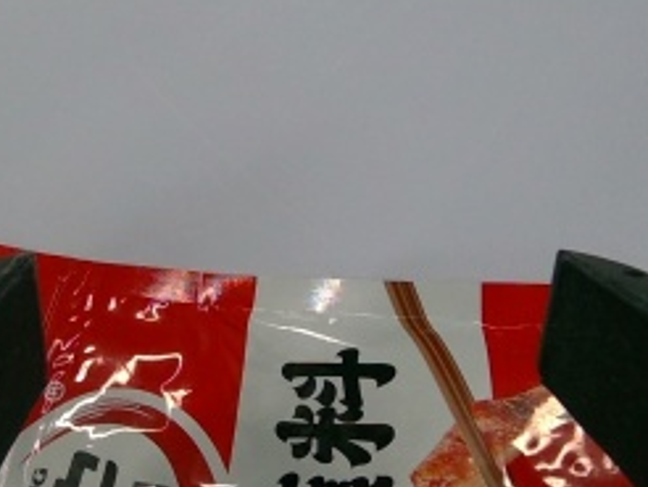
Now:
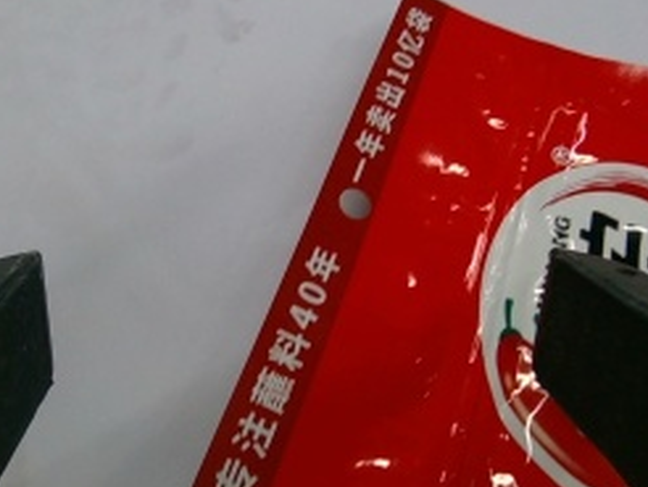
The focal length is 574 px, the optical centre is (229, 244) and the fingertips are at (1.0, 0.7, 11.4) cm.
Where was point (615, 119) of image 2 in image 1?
[109, 334]
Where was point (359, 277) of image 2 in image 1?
out of view
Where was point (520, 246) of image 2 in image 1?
out of view
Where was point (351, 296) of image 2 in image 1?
out of view
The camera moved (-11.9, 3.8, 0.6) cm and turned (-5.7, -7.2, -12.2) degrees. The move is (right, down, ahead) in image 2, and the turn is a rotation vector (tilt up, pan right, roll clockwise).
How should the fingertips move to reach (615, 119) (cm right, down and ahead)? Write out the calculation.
Match in image 1: (109, 334)
Lens distortion: small
Corrected for the turn = (109, 334) rotated by (5.7, 7.2, 12.2) degrees = (173, 256)
Parallax in x = 173 − 615 = -442 px
Pixels from centre = 173 − 229 = -56 px
Depth = (focal length × move right − pixels from centre × move ahead) / parallax = (574 × (-11.9) − (-56) × 0.6) / (-442) = (-6830.6 − (-33.6)) / (-442) = -6797 / (-442) = 15.4 cm
Right of the camera ≈ 10.5 cm
Down from the camera ≈ -3.4 cm
From the fingertips = (right, down, depth) − fingertips = (10.5, -3.4, 15.4) − (1.0, 0.7, 11.4) = (9.5, -4.1, 4.0) cm
Between the fingers? no
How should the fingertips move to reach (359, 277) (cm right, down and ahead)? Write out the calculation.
Match in image 1: out of view, so can't triangulate
Estimated depth ≈ 12.7 cm
Right of the camera = (x − centre x) × depth / focal length = (359 − 229) × 12.7 / 574 = 2.9 cm
Down from the camera = (y − centre y) × depth / focal length = (277 − 244) × 12.7 / 574 = 0.7 cm
From the fingertips = (right, down, depth) − fingertips = (2.9, 0.7, 12.7) − (1.0, 0.7, 11.4) = (1.9, 0.0, 1.3) cm
Between the fingers? maybe
